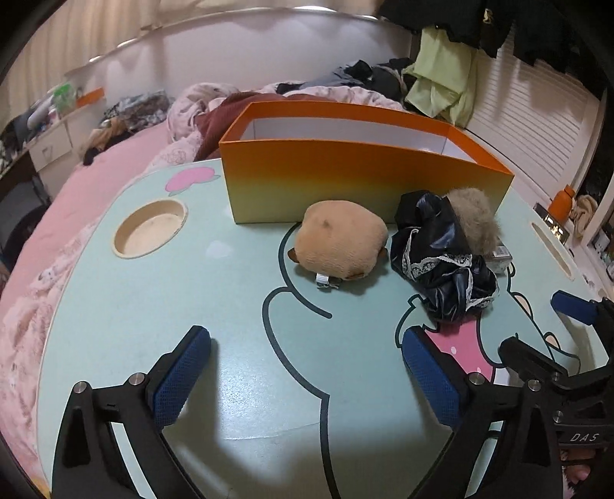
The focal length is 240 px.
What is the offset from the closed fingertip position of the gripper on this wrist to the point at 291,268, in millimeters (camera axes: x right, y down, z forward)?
(-9, -30, 14)

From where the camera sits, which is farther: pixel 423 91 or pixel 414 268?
pixel 423 91

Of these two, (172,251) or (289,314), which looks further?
(172,251)

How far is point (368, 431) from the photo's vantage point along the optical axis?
83 millimetres

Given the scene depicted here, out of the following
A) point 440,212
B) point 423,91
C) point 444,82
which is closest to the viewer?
point 440,212

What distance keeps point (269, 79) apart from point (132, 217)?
1.207 meters

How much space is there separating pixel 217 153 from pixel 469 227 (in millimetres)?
274

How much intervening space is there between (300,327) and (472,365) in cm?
10.3

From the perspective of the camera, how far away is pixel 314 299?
0.428 feet

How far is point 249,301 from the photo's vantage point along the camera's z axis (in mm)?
128

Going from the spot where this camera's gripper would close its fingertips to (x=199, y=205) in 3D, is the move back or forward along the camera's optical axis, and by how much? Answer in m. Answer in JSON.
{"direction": "forward", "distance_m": 0.057}

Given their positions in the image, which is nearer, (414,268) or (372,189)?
(414,268)

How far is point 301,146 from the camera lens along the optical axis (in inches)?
5.03

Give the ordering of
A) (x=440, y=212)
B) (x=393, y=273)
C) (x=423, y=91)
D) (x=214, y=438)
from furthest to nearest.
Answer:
(x=423, y=91)
(x=393, y=273)
(x=440, y=212)
(x=214, y=438)

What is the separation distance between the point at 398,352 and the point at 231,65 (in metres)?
1.371

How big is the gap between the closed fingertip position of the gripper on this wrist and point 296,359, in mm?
27

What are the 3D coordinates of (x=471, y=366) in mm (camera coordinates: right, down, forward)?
(94, 60, 101)

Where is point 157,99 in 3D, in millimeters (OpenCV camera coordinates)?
(-760, -820, 816)

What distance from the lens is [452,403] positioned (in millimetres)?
56

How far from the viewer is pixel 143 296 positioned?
0.408ft

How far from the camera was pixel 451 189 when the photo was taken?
0.148m

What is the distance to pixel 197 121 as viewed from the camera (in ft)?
1.146

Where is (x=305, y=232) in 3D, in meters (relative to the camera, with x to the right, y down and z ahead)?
(-0.001, -0.016, 0.135)

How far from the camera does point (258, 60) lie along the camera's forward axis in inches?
34.47

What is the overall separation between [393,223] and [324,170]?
73 mm

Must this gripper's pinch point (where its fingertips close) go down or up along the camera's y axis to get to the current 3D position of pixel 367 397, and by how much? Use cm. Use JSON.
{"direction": "down", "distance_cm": 2.9}

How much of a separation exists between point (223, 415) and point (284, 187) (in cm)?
13.6
